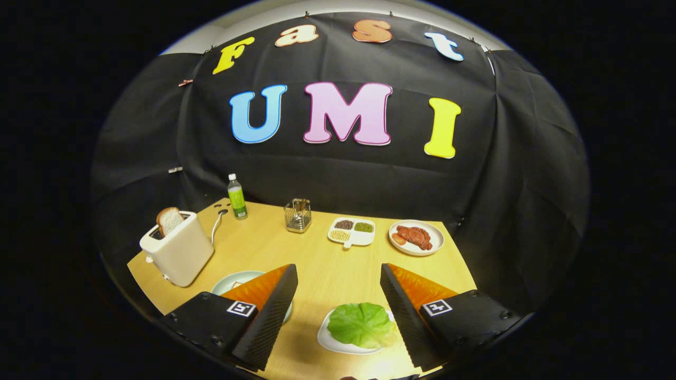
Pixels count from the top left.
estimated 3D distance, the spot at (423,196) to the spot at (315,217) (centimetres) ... 49.0
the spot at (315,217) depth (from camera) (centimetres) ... 68.8
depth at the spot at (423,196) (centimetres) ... 72.6
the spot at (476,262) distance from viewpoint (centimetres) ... 65.1
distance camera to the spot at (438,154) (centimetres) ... 64.0
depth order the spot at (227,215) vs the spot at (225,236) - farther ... spot at (227,215)
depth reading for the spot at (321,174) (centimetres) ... 73.6
